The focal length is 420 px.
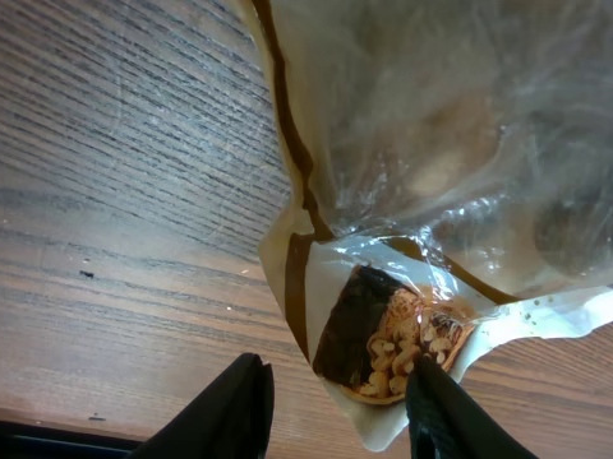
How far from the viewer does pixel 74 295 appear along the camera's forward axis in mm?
149

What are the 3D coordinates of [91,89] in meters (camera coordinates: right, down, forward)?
(-0.046, -0.030, 0.091)

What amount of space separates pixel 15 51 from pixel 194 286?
0.271ft

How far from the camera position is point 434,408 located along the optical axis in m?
0.072

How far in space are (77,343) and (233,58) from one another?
0.476ft

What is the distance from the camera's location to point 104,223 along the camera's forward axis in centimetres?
12.2

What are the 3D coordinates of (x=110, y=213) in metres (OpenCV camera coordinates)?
(-0.055, -0.004, 0.119)

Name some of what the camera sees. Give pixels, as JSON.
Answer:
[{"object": "snack packet", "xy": [498, 153]}]

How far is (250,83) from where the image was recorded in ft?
0.292

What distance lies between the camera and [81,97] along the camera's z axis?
0.305 feet

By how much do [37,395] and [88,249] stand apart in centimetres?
13.4

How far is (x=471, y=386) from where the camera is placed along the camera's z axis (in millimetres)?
204

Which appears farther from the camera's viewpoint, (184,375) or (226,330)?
(184,375)

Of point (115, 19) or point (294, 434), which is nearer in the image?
point (115, 19)

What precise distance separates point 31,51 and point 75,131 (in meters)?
0.019

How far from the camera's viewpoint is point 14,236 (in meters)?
0.127

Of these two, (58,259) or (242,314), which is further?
(242,314)

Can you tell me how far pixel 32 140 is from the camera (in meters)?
0.102
